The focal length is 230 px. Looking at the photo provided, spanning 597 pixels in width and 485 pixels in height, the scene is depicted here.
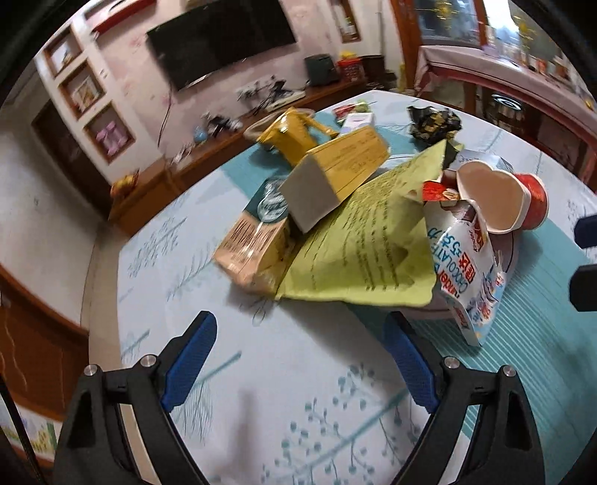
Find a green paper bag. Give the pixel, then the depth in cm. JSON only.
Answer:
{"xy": [369, 243], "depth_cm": 11.2}

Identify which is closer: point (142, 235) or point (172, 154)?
point (142, 235)

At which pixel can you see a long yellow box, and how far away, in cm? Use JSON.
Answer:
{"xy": [351, 164], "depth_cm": 15.5}

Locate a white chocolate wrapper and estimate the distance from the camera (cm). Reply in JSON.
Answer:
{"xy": [466, 269], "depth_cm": 9.6}

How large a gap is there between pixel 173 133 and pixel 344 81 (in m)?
1.454

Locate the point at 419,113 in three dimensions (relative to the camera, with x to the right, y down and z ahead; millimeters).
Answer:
(149, -171, 214)

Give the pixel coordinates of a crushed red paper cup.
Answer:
(518, 202)

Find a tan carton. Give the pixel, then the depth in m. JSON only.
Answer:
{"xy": [253, 239], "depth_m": 0.182}

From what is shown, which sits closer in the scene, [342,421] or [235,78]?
[342,421]

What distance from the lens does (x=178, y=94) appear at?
4.000ft

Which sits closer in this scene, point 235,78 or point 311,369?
point 311,369

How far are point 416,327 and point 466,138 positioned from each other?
28.8cm

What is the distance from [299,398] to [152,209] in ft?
4.681

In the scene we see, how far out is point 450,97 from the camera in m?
1.453

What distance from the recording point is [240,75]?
4.489 feet

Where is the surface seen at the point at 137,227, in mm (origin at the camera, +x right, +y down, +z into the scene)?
(-999, -157, 1186)

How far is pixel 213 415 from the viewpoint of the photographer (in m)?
0.138

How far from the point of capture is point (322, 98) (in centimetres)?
145.5

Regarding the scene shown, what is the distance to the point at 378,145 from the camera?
18.7 cm

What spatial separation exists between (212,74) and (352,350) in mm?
1880

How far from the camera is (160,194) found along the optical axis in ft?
3.835

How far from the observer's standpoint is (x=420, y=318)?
0.139m
